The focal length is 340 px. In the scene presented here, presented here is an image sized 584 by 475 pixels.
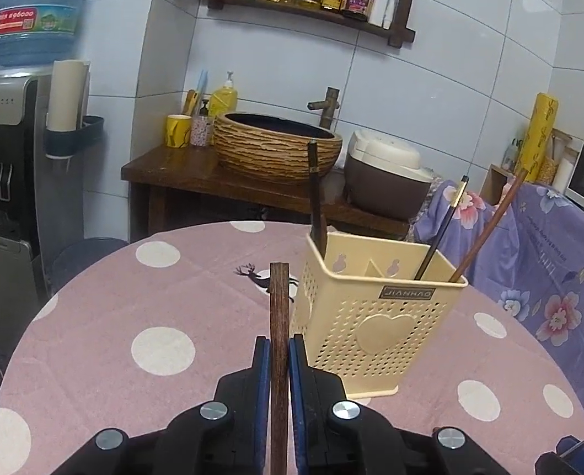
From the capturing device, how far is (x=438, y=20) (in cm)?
101.1

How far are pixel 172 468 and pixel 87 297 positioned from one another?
15.05 inches

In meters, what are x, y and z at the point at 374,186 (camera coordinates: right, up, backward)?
(0.205, 0.128, -0.819)

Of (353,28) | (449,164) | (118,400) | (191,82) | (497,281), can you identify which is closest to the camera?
(118,400)

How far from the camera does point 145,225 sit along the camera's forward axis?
3.365ft

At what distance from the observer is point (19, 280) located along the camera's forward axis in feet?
2.302

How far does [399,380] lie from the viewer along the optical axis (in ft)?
1.080

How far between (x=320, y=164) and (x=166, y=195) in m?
0.425

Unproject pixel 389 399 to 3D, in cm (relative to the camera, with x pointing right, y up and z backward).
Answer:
(10.8, -17.4, -32.8)

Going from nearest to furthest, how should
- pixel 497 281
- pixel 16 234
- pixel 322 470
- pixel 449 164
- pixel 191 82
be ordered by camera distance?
pixel 322 470 < pixel 16 234 < pixel 497 281 < pixel 191 82 < pixel 449 164

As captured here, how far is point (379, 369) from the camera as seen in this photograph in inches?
12.10

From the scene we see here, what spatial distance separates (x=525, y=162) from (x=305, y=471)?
4.458ft

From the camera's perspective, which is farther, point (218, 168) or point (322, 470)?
point (218, 168)

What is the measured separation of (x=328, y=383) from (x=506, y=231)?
3.414 ft

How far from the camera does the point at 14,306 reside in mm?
741

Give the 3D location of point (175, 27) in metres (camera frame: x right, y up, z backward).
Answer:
(-0.361, 0.675, -0.884)

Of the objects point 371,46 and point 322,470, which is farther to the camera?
point 371,46

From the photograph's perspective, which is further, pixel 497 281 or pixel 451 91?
pixel 451 91

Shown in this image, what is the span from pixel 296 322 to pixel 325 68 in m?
1.078

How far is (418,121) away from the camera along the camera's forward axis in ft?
3.931

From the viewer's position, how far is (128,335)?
32.7cm

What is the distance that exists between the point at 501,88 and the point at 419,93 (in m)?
0.387

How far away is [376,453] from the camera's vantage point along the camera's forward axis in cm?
6.0
